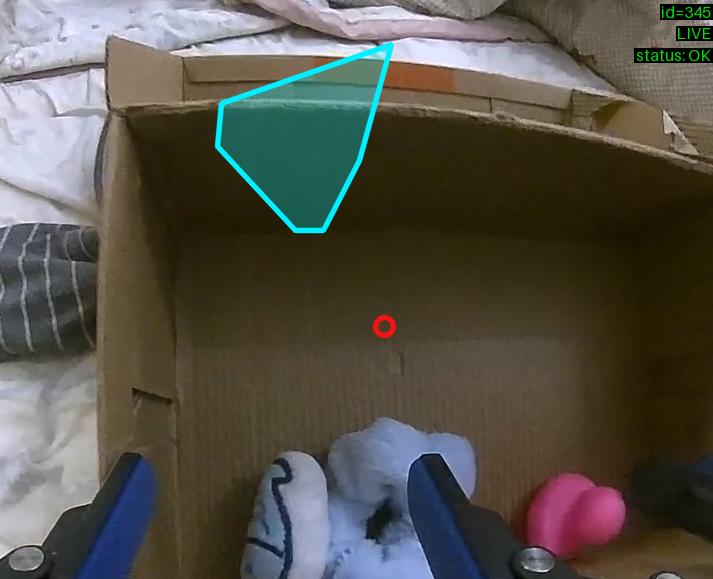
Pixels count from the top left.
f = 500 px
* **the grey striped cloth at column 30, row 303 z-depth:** 0.229m
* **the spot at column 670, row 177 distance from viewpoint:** 0.190m
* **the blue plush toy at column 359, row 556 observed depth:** 0.173m
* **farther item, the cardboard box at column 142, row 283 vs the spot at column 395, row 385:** the spot at column 395, row 385
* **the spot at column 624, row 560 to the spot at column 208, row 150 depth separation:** 0.043m
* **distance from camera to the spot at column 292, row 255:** 0.239m
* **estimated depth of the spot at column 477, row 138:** 0.165m
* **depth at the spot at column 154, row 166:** 0.160m
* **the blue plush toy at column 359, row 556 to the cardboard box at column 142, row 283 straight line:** 0.131m
